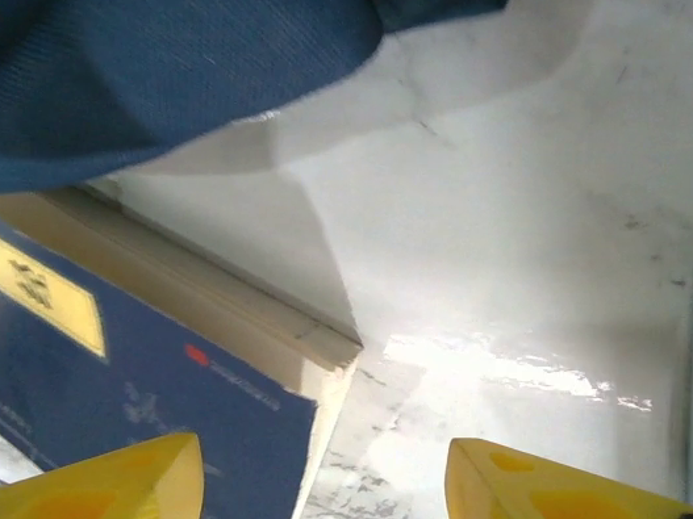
nearer to lens (the spot at <659, 174> / the spot at <335, 339>) = the spot at <659, 174>
depth at the spot at <149, 401> = 16.5 centimetres
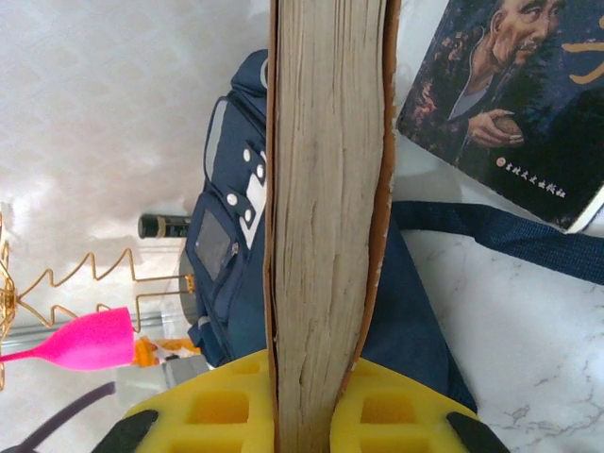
nearer to lens (the spot at <471, 144> / the spot at <25, 321>) = the spot at <471, 144>
depth at the spot at <181, 272> = 74.0 centimetres
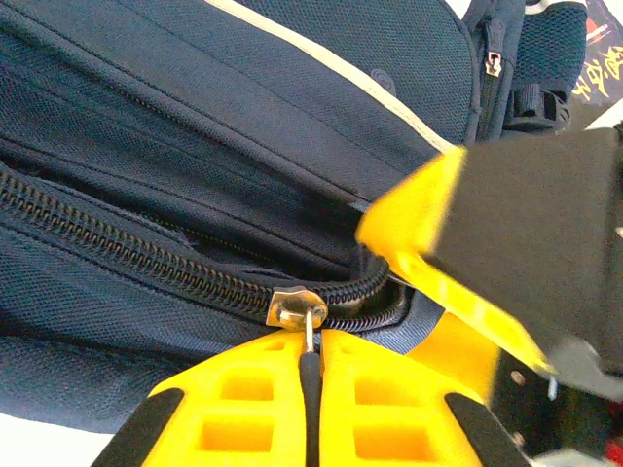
depth at the spot at <608, 279> = 7.6 centimetres
